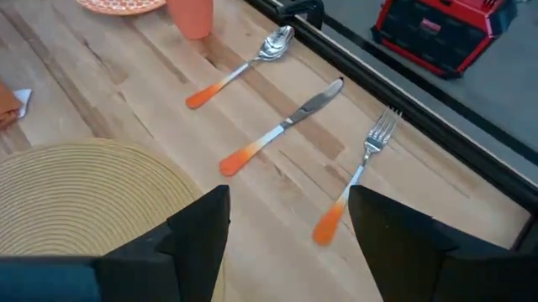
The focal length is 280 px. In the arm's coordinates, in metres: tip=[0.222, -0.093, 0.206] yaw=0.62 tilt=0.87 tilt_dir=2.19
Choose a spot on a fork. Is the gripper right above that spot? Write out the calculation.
Fork: pixel (357, 175)
Spot straight below the gripper: (275, 266)
Error right in the image ≈ 0.105 m
Error up in the image ≈ 0.107 m
Image right, in the arm's axes = (cos(yaw), sin(yaw)) = (cos(0.62), sin(0.62)) = (0.814, 0.581)
Image up, in the arm's axes = (-sin(yaw), cos(yaw)) = (-0.581, 0.814)
Move = error right * image right + error up * image up = 0.105 * (0.814, 0.581) + 0.107 * (-0.581, 0.814) = (0.023, 0.148) m
Goal = tip + move = (0.222, -0.093) + (0.023, 0.148) = (0.245, 0.055) m
Distance to move = sqrt(0.023^2 + 0.148^2) = 0.150 m
Lined up (within 0.02 m)? 0.150 >= 0.02, so no
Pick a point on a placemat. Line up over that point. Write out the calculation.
Placemat: pixel (84, 193)
Spot straight below the gripper: (275, 266)
Error right in the image ≈ -0.229 m
Error up in the image ≈ 0.078 m
Image right, in the arm's axes = (cos(yaw), sin(yaw)) = (cos(0.62), sin(0.62)) = (0.814, 0.581)
Image up, in the arm's axes = (-sin(yaw), cos(yaw)) = (-0.581, 0.814)
Move = error right * image right + error up * image up = -0.229 * (0.814, 0.581) + 0.078 * (-0.581, 0.814) = (-0.232, -0.070) m
Goal = tip + move = (0.222, -0.093) + (-0.232, -0.070) = (-0.010, -0.163) m
Distance to move = sqrt((-0.232)^2 + (-0.070)^2) = 0.242 m
Lined up to begin with (within 0.02 m)? 0.242 >= 0.02, so no
